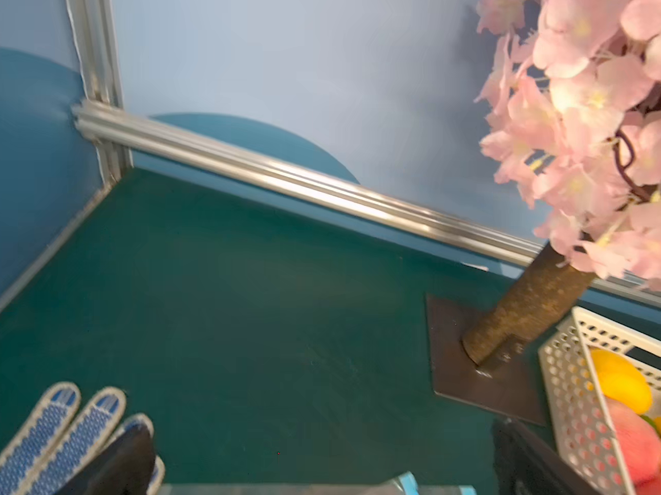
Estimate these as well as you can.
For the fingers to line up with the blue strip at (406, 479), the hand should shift 8cm to the right.
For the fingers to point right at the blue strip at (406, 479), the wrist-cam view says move down.
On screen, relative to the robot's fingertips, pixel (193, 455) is lower.
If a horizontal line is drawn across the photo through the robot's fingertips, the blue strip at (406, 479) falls below it.
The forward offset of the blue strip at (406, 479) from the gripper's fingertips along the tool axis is 12cm.
